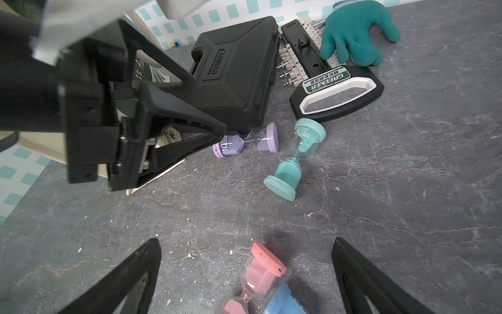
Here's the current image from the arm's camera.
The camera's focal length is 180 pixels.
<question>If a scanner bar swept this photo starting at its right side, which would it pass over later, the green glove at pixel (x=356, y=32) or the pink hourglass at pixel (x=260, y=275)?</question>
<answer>the pink hourglass</answer>
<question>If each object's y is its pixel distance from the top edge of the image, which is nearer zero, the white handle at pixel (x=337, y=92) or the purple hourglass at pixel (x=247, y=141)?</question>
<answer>the white handle</answer>
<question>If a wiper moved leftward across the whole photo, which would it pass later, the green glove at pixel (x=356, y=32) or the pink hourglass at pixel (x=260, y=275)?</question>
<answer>the pink hourglass</answer>
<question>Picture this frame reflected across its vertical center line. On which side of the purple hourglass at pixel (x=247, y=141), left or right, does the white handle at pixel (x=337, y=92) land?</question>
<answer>left</answer>
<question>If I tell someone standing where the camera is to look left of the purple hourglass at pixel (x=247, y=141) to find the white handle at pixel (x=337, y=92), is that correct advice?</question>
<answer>no</answer>
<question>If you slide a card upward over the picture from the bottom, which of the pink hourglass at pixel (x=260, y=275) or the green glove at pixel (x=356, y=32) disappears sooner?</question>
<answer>the pink hourglass</answer>
